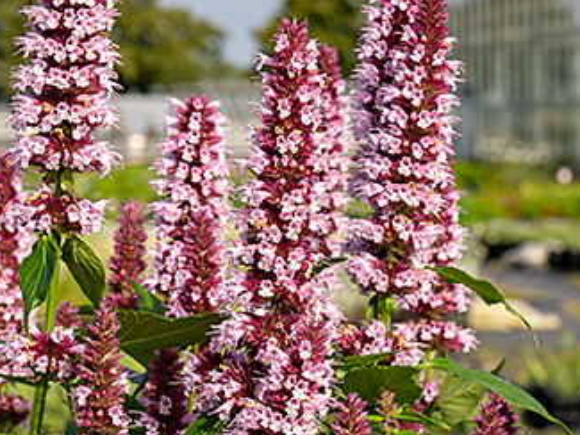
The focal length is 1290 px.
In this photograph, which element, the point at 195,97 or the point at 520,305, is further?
the point at 520,305

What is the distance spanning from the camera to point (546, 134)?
46.8m

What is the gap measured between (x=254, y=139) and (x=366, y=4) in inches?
22.5

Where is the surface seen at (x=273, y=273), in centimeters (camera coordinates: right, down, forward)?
(-3, 9, 199)

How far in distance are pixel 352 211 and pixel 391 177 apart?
0.80 feet

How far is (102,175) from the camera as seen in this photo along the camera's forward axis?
208 cm

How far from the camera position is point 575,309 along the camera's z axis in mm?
17255

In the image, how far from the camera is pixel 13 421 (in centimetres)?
261

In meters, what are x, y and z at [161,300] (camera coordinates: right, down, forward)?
(-0.23, 0.15, 2.35)

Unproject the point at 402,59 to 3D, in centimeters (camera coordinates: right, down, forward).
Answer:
(20, -28, 233)

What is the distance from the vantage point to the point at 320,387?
1962 millimetres

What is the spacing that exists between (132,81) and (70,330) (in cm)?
7349

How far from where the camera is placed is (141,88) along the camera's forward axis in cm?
7681

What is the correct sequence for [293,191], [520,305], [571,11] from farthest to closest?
[571,11]
[520,305]
[293,191]

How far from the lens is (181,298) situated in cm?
210

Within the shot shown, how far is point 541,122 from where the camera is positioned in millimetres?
47109

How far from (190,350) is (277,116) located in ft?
1.36

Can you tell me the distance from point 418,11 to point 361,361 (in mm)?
640

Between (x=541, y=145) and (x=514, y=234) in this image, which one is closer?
(x=514, y=234)

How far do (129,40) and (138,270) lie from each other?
76.5 metres

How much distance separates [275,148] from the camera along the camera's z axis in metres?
2.01

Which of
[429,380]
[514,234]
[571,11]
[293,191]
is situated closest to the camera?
[293,191]

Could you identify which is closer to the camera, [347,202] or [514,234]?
[347,202]
